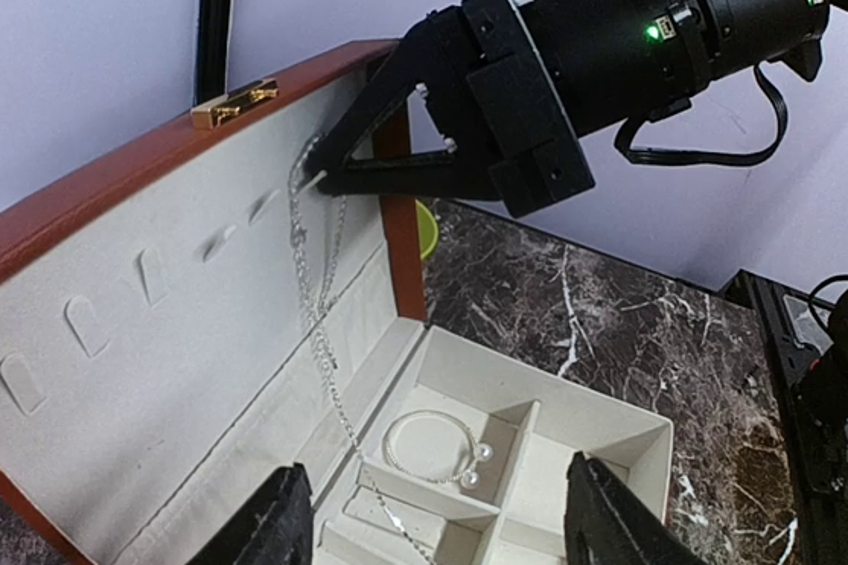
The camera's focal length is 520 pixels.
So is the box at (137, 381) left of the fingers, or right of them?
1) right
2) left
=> 2
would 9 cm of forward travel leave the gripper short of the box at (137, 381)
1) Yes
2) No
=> 2
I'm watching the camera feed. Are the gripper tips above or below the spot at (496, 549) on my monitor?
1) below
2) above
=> 2
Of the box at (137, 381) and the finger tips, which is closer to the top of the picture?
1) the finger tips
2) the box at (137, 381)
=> 2
